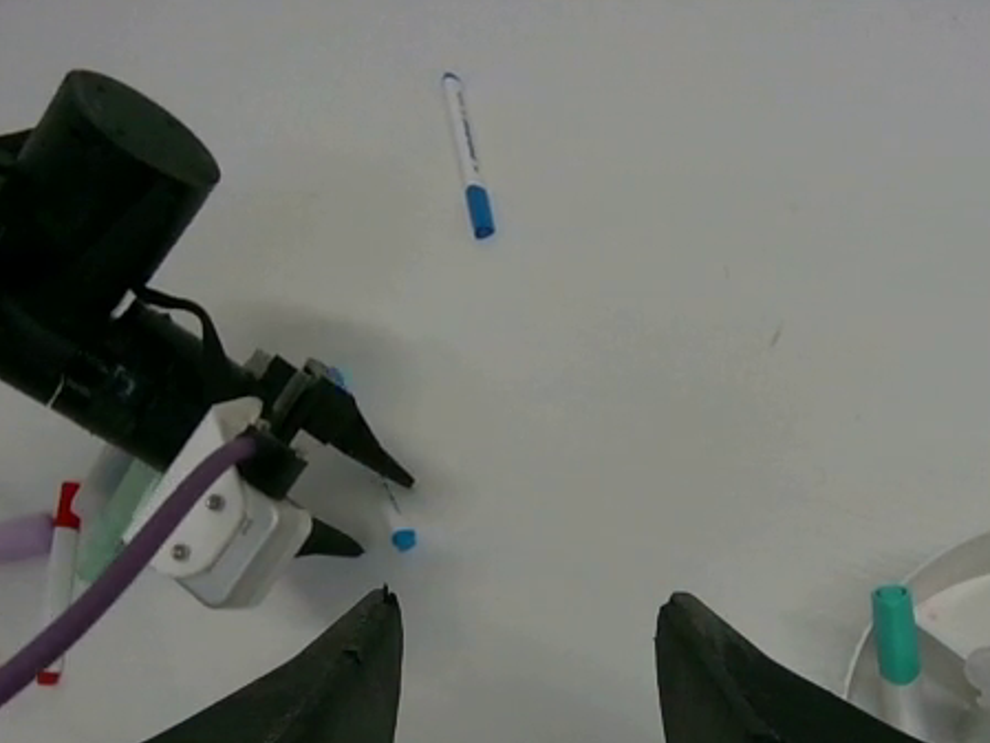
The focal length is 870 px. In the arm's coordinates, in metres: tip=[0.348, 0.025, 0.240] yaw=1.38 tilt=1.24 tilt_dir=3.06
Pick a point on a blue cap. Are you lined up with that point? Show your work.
Blue cap: at (477, 199)
Where the gripper would land if lowered vertically: (722, 735)
Error right in the picture ≈ -0.112 m
Error up in the picture ≈ 0.300 m
Picture right, in the arm's axes = (cos(yaw), sin(yaw)) = (cos(1.38), sin(1.38)) = (0.190, 0.982)
Picture up, in the arm's axes = (-sin(yaw), cos(yaw)) = (-0.982, 0.190)
Move = error right × picture right + error up × picture up = -0.112 × (0.190, 0.982) + 0.300 × (-0.982, 0.190) = (-0.316, -0.053) m
New position = tip + move = (0.348, 0.025) + (-0.316, -0.053) = (0.032, -0.028) m
Distance to move = √((-0.316)² + (-0.053)²) = 0.320 m
Lined up (within 0.02 m)? 0.320 ≥ 0.02, so no
